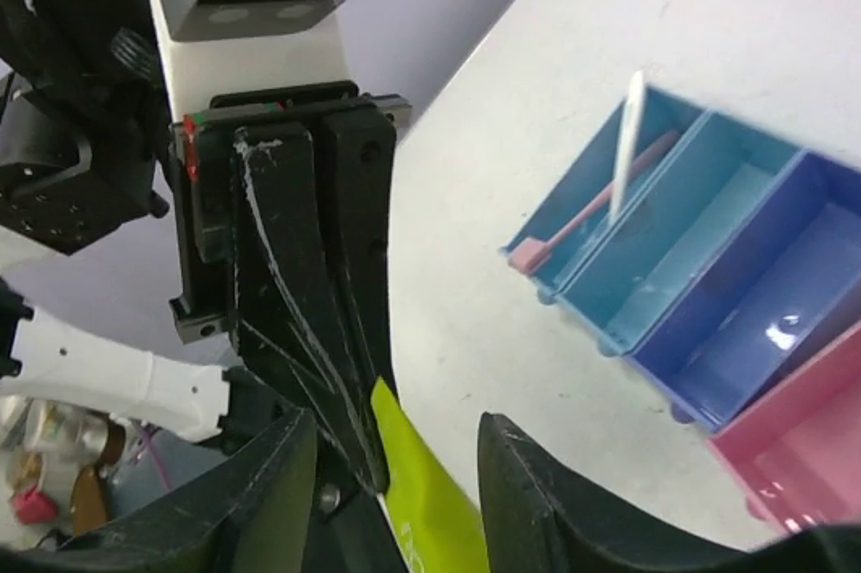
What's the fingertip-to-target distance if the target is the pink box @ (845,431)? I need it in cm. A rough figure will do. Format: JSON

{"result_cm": 36}

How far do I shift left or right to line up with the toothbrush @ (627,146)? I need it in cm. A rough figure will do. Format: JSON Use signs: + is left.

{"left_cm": -17}

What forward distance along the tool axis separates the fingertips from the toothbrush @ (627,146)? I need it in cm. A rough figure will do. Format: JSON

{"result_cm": 34}

